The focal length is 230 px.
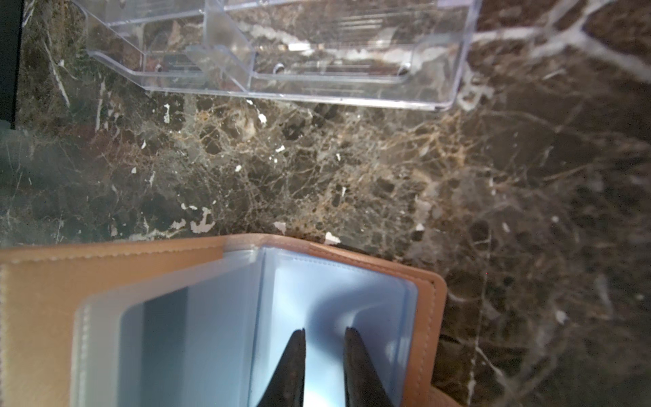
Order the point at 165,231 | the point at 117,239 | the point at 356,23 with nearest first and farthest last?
the point at 356,23 → the point at 165,231 → the point at 117,239

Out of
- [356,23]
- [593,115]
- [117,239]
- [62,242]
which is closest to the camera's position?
[593,115]

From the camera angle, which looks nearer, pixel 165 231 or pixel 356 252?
pixel 356 252

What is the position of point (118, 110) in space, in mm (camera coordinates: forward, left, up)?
(176, 158, 73)

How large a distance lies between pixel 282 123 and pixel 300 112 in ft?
0.036

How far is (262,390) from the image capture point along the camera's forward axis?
0.373 feet

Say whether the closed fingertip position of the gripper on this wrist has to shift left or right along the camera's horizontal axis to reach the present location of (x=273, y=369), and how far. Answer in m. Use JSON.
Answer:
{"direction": "left", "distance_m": 0.023}

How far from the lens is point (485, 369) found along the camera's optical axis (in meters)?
0.083

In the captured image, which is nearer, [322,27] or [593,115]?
[593,115]

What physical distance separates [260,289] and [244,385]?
0.044m

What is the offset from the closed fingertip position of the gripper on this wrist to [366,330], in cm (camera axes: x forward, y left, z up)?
(0.0, -1.9, 0.4)

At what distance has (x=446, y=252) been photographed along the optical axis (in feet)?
0.288

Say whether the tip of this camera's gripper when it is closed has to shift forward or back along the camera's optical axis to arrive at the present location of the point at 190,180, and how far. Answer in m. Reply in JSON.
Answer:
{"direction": "forward", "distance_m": 0.050}

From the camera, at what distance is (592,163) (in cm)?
7.1

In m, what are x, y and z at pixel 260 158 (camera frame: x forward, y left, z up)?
(0.122, 0.033, 0.026)

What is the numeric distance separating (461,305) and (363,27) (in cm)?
11.4

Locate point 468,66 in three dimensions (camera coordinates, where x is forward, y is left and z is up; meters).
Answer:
(0.084, -0.054, 0.050)

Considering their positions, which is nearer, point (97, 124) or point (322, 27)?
point (322, 27)

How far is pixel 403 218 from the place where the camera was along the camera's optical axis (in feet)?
0.308

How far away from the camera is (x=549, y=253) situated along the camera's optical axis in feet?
0.248

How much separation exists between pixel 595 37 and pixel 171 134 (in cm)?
20.2

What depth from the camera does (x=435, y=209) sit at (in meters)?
0.089

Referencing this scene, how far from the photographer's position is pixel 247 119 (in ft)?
0.412

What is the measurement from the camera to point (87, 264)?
2.55 inches

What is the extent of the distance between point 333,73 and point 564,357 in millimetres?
131

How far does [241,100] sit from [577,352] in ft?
0.561

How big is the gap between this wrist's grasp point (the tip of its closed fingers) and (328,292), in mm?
18
